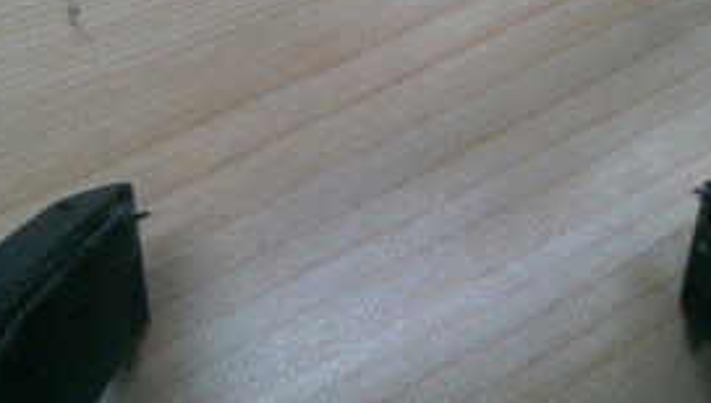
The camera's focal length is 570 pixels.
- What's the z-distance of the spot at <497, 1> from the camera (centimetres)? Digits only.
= 12.4
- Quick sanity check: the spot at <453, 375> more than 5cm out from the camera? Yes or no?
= yes
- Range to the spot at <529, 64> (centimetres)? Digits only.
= 11.7
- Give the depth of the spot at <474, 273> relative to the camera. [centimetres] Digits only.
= 9.9
